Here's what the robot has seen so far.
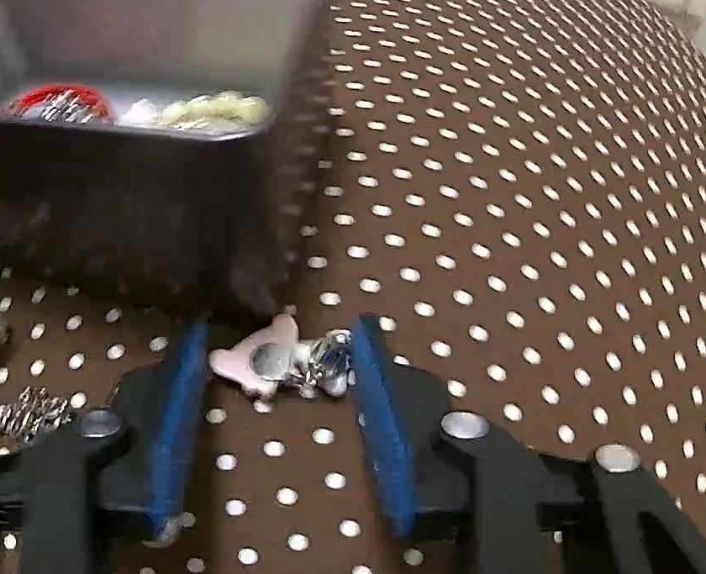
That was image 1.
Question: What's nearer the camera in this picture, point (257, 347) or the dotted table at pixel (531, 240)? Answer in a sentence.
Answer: When point (257, 347) and the dotted table at pixel (531, 240) are compared by distance to the camera, the closer is point (257, 347).

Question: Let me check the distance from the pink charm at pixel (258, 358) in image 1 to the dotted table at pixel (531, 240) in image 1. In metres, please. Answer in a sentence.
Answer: The straight-line distance between the pink charm at pixel (258, 358) in image 1 and the dotted table at pixel (531, 240) in image 1 is 0.093m.

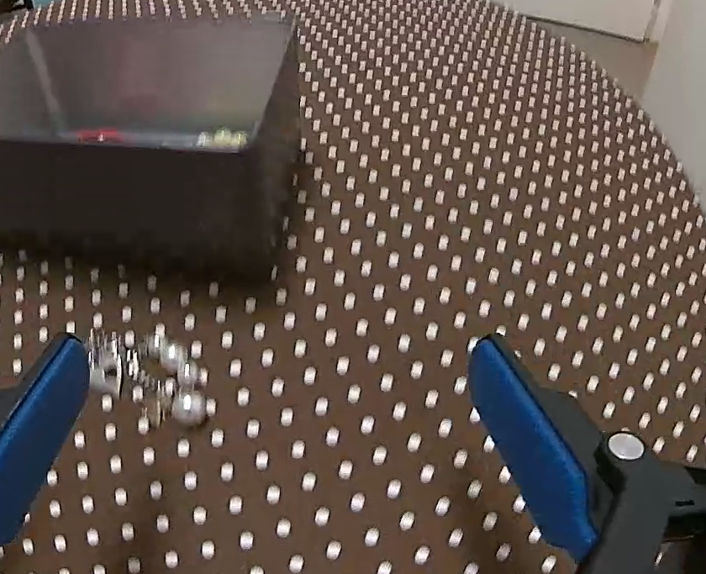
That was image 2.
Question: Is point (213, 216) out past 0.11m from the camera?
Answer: Yes

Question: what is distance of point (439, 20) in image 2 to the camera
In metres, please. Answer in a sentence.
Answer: Relative to the camera, point (439, 20) in image 2 sits at a depth of 0.348m.

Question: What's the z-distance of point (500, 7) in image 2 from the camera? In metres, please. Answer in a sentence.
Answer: The distance between the lens and point (500, 7) in image 2 is 0.372m.

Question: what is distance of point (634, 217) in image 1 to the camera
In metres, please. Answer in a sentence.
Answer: Point (634, 217) in image 1 appears at a camera distance of 0.169m.

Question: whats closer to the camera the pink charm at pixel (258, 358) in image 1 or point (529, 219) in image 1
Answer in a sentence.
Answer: From the camera's viewpoint, the closer of the pink charm at pixel (258, 358) in image 1 and point (529, 219) in image 1 is the pink charm at pixel (258, 358) in image 1.

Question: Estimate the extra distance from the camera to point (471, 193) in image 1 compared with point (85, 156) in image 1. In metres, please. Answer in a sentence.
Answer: The depth of point (471, 193) in image 1 exceeds that of point (85, 156) in image 1 by 0.083m.

